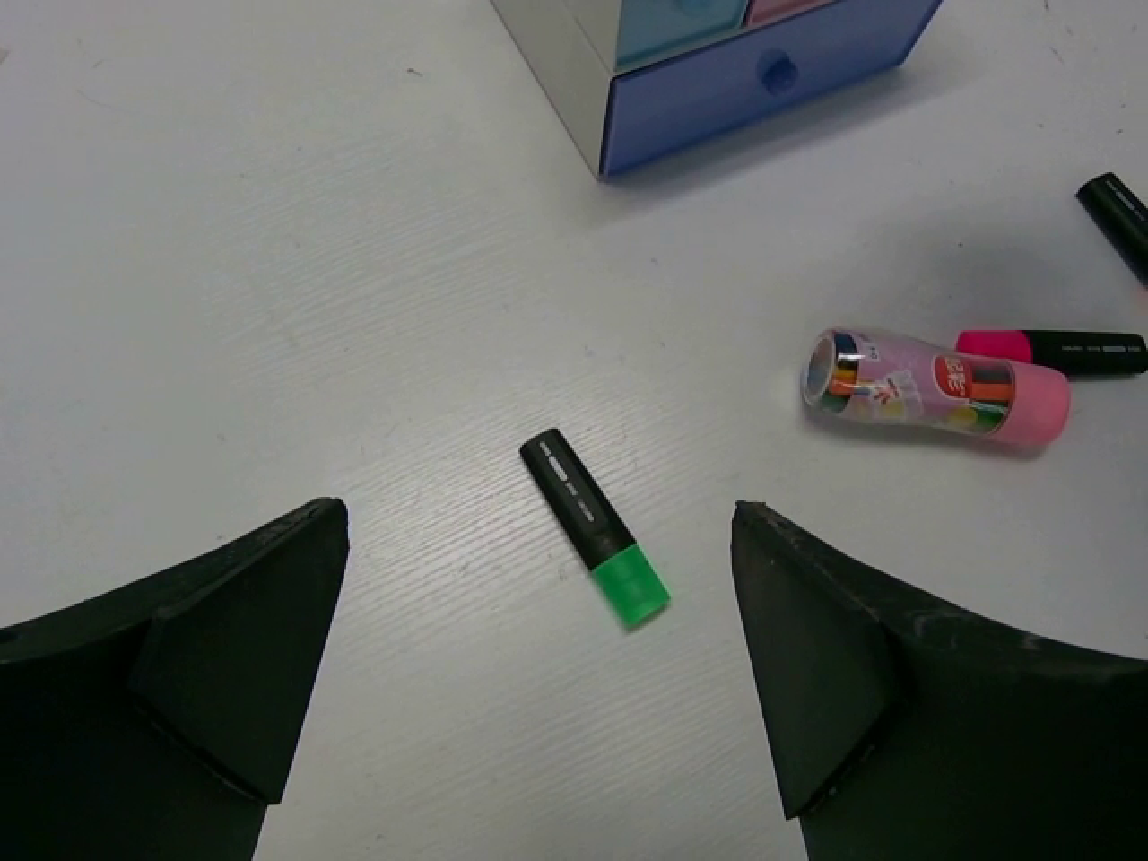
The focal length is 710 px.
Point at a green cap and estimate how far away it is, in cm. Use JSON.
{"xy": [628, 582], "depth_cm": 33.8}
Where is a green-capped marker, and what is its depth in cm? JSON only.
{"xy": [607, 547], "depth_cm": 34.2}
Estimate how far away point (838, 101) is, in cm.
45.2
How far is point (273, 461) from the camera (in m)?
0.365
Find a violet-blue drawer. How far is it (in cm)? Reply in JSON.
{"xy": [675, 103], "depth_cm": 39.1}
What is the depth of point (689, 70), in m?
0.371
